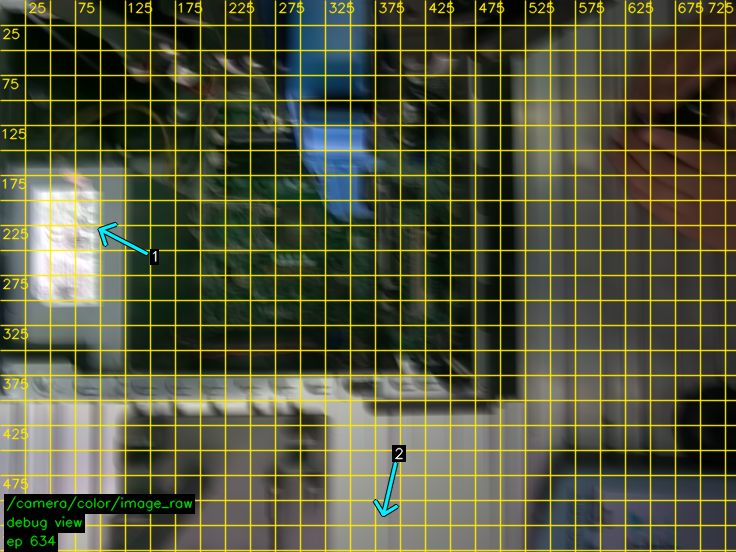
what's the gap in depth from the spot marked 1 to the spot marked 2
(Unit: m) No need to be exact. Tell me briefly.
0.15 metres.
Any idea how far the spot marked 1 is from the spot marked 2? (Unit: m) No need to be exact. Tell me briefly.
approx 0.37 metres
